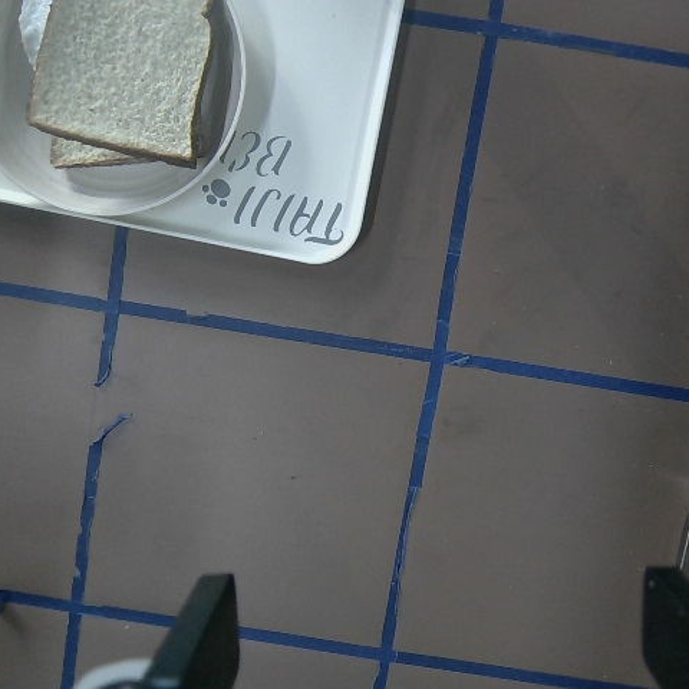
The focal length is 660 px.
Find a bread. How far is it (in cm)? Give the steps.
Position in the image: (125, 58)
Opposite edges: (36, 62), (201, 83)
Size in the image = sqrt((201 - 36)^2 + (83 - 62)^2) = 166 px
True size ≈ 10.4 cm
Distance from the camera = focal length * true size / size in the image = 660 * 10.4 / 166 = 41.3 cm
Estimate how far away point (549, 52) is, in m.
0.475
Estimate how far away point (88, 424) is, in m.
0.500
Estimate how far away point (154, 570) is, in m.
0.513
